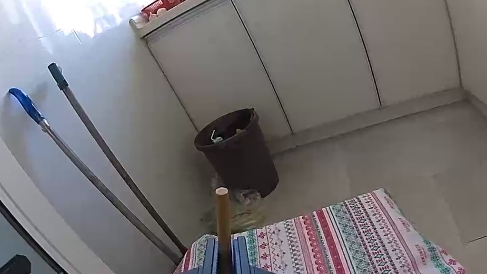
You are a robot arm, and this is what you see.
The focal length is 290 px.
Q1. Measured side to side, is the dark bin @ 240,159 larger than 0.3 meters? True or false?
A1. False.

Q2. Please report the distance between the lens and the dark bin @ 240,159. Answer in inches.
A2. 41.1 inches.

